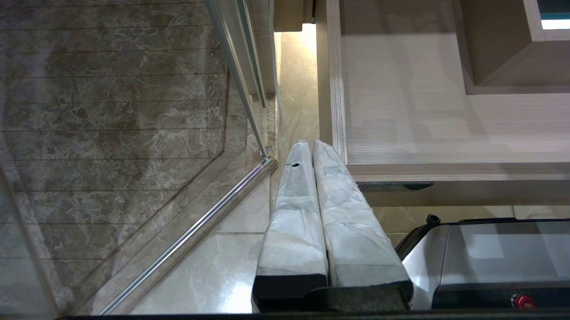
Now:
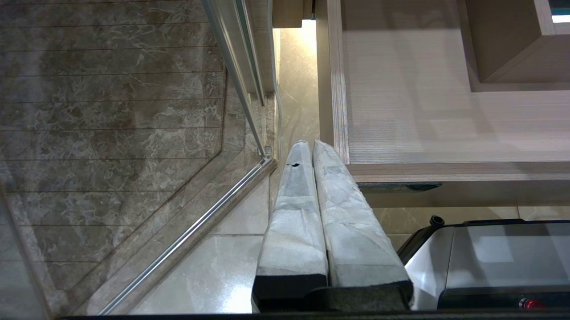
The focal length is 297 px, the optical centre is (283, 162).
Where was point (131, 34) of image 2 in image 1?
[134, 36]
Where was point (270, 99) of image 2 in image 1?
[272, 101]
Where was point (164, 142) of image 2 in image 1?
[167, 142]
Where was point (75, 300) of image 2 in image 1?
[81, 296]
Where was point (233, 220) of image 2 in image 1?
[235, 219]
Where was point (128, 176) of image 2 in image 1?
[133, 176]
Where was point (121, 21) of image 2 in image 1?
[125, 23]
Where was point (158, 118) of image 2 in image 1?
[162, 118]
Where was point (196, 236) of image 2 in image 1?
[198, 234]
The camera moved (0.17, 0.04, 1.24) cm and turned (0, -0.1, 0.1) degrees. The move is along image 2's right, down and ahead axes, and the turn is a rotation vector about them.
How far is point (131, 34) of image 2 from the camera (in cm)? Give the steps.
In image 1: (134, 36)
Lens distortion: small
With the camera's turn undone = (134, 36) rotated by (0, 0.1, -0.1) degrees = (134, 36)
Disparity in x = 134 - 131 = 3 px, too small to triangulate
Depth: about 60.1 cm
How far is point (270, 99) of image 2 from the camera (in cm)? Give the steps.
In image 1: (272, 101)
Lens distortion: small
With the camera's turn undone = (272, 101) rotated by (0, 0.1, -0.1) degrees = (272, 101)
Disparity in x = 272 - 270 = 2 px, too small to triangulate
Depth: about 54.8 cm
